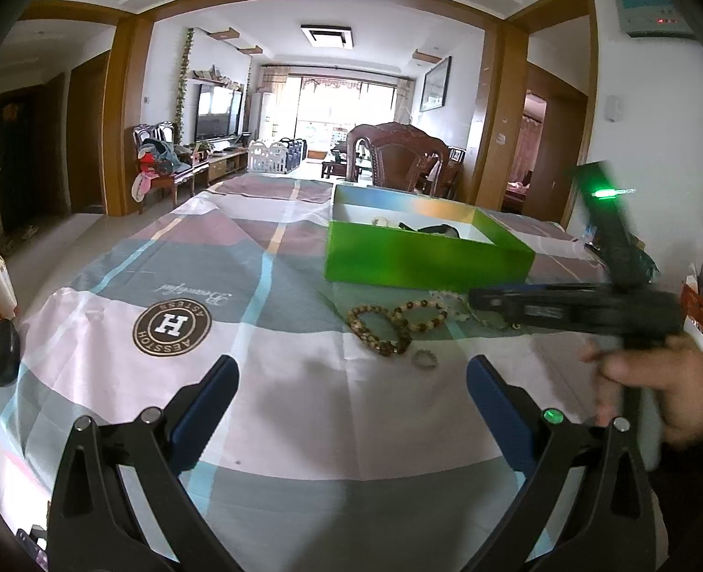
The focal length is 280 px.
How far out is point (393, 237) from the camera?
0.295 metres

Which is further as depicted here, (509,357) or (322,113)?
(322,113)

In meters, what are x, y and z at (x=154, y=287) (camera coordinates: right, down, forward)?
(-0.219, 0.004, 0.257)

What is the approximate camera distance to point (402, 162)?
43.13 inches

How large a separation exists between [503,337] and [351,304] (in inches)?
6.80

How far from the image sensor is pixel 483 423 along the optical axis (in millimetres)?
180

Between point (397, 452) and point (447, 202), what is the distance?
0.439 meters

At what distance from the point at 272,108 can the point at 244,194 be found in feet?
18.627

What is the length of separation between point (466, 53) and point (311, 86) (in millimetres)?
3478

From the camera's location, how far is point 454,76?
2.730 meters

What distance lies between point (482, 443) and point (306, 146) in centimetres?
594.9

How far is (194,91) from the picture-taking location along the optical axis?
9.407ft

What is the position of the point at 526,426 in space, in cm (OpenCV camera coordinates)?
(5.0, 4.1, 6.2)

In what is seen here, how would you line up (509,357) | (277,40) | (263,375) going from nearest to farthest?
(263,375) < (509,357) < (277,40)

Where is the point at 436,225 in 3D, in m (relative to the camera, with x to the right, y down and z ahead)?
(0.155, -0.109, 0.487)

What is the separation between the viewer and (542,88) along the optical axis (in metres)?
2.001

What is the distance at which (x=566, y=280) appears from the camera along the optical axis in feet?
1.489

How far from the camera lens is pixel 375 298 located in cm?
30.7

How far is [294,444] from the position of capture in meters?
0.154

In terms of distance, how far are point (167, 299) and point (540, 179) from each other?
3.709m

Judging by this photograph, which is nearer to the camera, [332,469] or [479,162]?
[332,469]

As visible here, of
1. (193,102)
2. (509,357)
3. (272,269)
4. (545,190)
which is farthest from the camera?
(193,102)
